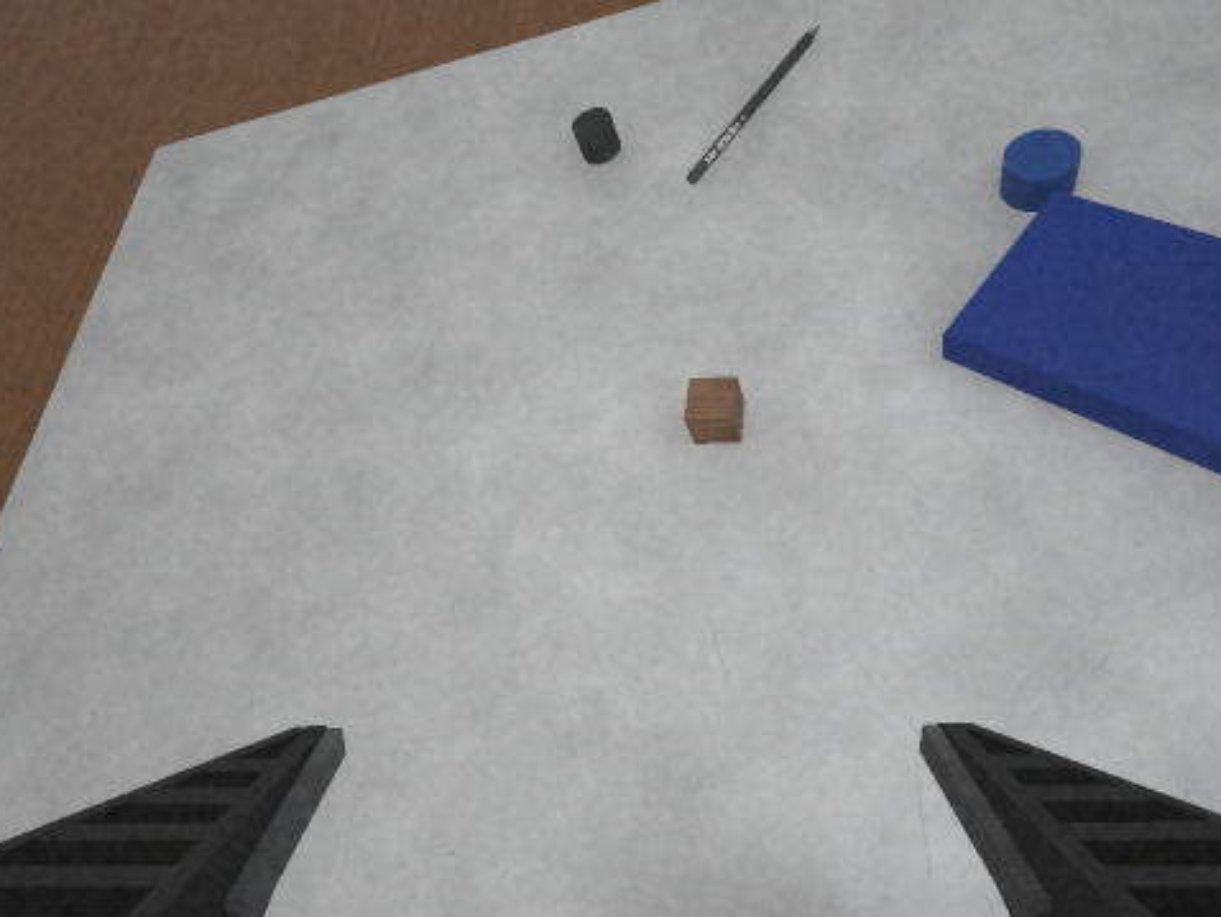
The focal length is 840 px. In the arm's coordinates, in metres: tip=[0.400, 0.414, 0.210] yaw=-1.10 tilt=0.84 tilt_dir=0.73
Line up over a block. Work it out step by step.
Block: at (713, 409)
Where the gripper would land if it went straight down: (821, 888)
Gap right in the picture ≈ -0.023 m
Gap up in the picture ≈ 0.213 m
Picture right, in the arm's axes = (cos(yaw), sin(yaw)) = (cos(-1.10), sin(-1.10)) = (0.454, -0.891)
Picture up, in the arm's axes = (-sin(yaw), cos(yaw)) = (0.891, 0.454)
Move = gap right × picture right + gap up × picture up = -0.023 × (0.454, -0.891) + 0.213 × (0.891, 0.454) = (0.179, 0.117) m
Goal = tip + move = (0.400, 0.414) + (0.179, 0.117) = (0.579, 0.531) m
Length of the move = √(0.179² + 0.117²) = 0.214 m
Already lined up (within 0.02 m)? 0.214 ≥ 0.02, so no
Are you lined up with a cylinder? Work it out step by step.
Cylinder: at (1038, 167)
Where the gripper would land if it went straight down: (821, 888)
Gap right in the picture ≈ 0.152 m
Gap up in the picture ≈ 0.327 m
Picture right, in the arm's axes = (cos(yaw), sin(yaw)) = (cos(-1.10), sin(-1.10)) = (0.454, -0.891)
Picture up, in the arm's axes = (-sin(yaw), cos(yaw)) = (0.891, 0.454)
Move = gap right × picture right + gap up × picture up = 0.152 × (0.454, -0.891) + 0.327 × (0.891, 0.454) = (0.360, 0.013) m
Goal = tip + move = (0.400, 0.414) + (0.360, 0.013) = (0.760, 0.427) m
Length of the move = √(0.360² + 0.013²) = 0.360 m
Lined up (within 0.02 m)? 0.360 ≥ 0.02, so no
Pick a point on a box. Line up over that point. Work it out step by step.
Box: at (1122, 328)
Where the gripper would land if it went straight down: (821, 888)
Gap right in the picture ≈ 0.160 m
Gap up in the picture ≈ 0.220 m
Picture right, in the arm's axes = (cos(yaw), sin(yaw)) = (cos(-1.10), sin(-1.10)) = (0.454, -0.891)
Picture up, in the arm's axes = (-sin(yaw), cos(yaw)) = (0.891, 0.454)
Move = gap right × picture right + gap up × picture up = 0.160 × (0.454, -0.891) + 0.220 × (0.891, 0.454) = (0.269, -0.043) m
Goal = tip + move = (0.400, 0.414) + (0.269, -0.043) = (0.669, 0.371) m
Length of the move = √(0.269² + (-0.043)²) = 0.272 m
Already lined up (within 0.02 m)? 0.272 ≥ 0.02, so no
